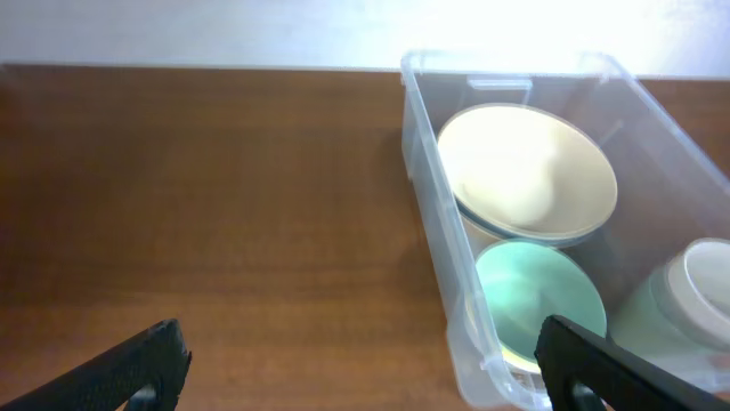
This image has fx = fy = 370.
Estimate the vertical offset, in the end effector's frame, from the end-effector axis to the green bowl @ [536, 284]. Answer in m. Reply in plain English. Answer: For the arm to point straight at the green bowl @ [536, 284], its up/down shift in the gripper's own frame is 0.165 m down.
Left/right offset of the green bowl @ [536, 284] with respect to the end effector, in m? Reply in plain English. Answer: Centering the tool tip on the green bowl @ [536, 284] calls for a sideways translation of 0.175 m right.
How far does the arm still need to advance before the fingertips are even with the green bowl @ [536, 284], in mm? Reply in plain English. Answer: For the fingertips to be even with the green bowl @ [536, 284], the arm must advance 233 mm.
